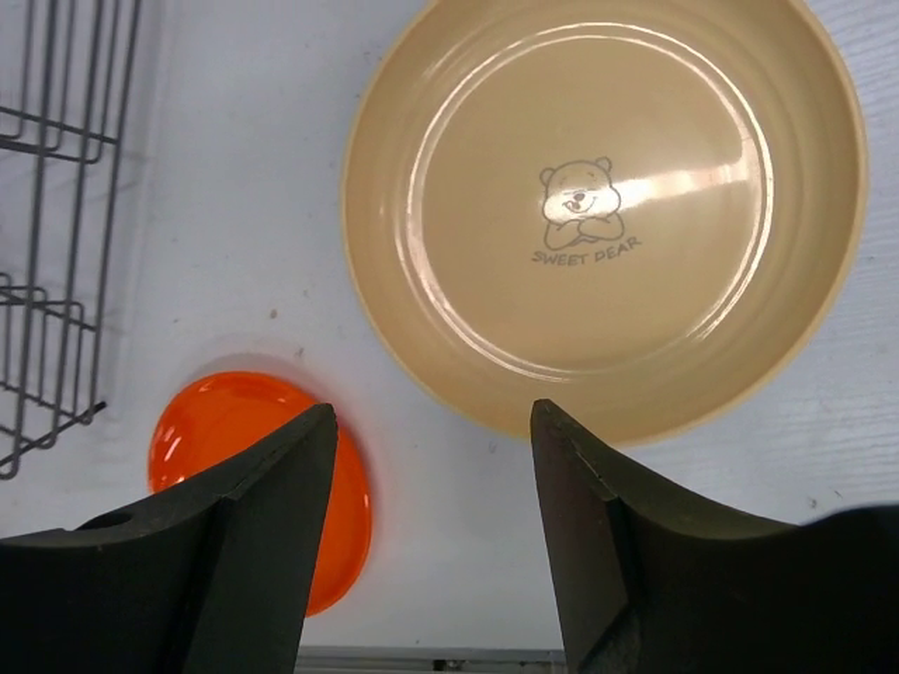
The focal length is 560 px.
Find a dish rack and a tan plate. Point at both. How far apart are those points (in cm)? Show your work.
Dish rack: pixel (66, 49), depth ≈ 32.3 cm
Tan plate: pixel (604, 195), depth ≈ 23.4 cm
Gap across the image ≈ 31.1 cm
Depth gap = 32.3 - 23.4 = 8.9 cm
Total distance = sqrt(gap across the image^2 + depth gap^2) = sqrt(31.1^2 + 8.9^2) = 32.3 cm
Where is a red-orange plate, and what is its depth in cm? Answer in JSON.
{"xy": [226, 410], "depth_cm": 32.5}
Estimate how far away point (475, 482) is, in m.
0.294
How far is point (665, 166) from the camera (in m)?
0.226
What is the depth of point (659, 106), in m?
0.223
